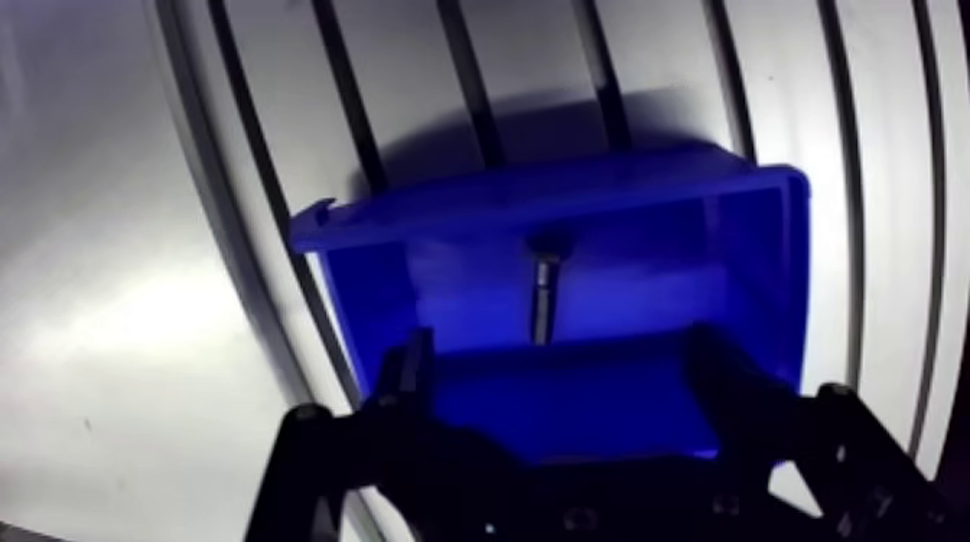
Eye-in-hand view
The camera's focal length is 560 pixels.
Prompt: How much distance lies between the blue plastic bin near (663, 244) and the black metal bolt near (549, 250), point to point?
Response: Around 0.047 m

